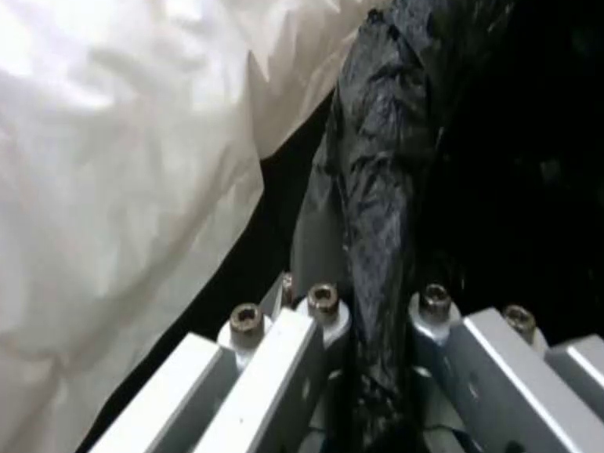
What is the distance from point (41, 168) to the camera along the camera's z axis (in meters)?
0.253

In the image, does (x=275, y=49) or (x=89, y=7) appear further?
(x=275, y=49)

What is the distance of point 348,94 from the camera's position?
0.120 meters

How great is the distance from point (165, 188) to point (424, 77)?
0.792 ft

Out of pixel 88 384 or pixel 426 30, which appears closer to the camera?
pixel 426 30

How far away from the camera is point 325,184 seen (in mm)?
125

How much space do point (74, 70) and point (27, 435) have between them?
0.190 metres

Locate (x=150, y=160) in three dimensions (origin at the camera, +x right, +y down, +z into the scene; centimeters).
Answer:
(-11.6, -3.8, 29.6)

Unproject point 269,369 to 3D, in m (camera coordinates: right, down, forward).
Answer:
(-0.006, 0.022, 0.078)

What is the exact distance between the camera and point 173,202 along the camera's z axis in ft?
1.025

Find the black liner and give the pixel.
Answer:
(382, 185)

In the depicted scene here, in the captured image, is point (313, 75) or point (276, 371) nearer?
point (276, 371)

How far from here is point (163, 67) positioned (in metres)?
0.303

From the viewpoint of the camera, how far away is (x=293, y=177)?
480 mm

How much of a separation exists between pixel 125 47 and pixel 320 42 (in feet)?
0.749

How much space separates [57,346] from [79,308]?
23mm

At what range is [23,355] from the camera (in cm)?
26.0

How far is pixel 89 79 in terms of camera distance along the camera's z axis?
0.271m
